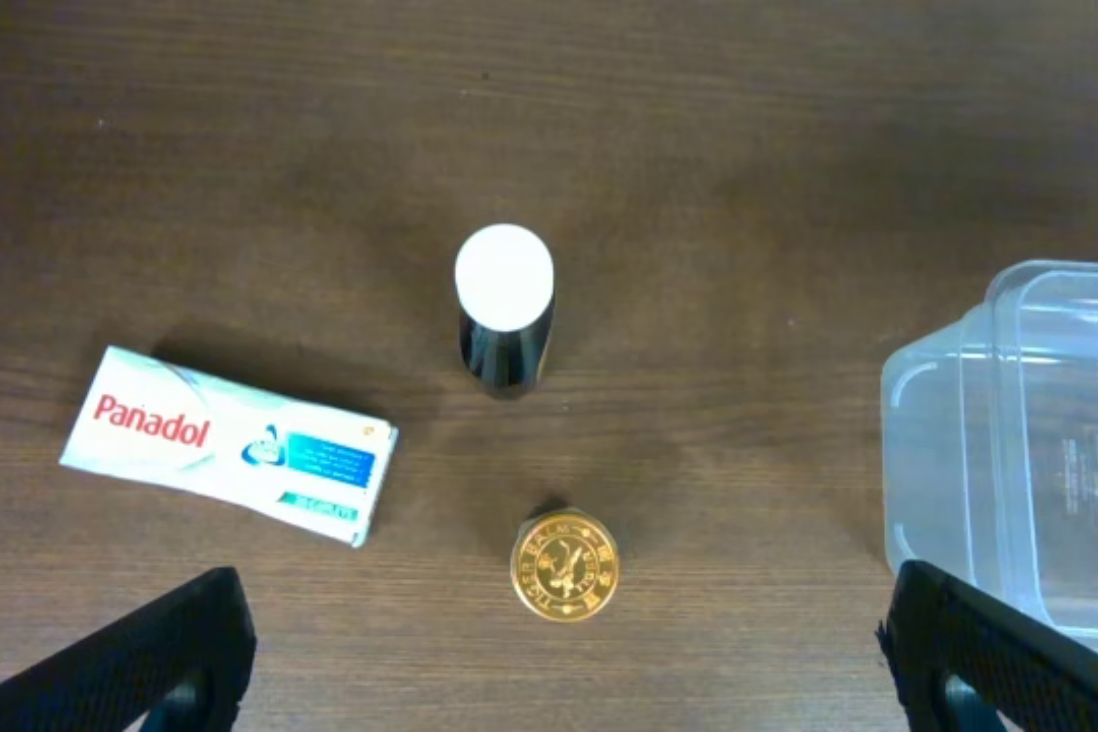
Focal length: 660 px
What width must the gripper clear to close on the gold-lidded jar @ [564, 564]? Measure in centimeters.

About 4.0 centimetres.

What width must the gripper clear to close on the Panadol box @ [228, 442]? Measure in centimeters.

About 4.5 centimetres.

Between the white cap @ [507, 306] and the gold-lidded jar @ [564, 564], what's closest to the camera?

The white cap.

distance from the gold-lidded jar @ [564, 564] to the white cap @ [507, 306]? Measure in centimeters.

About 10.1 centimetres.

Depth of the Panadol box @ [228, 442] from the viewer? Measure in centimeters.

About 26.0 centimetres.

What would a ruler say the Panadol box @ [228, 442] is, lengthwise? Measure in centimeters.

About 12.2 centimetres.

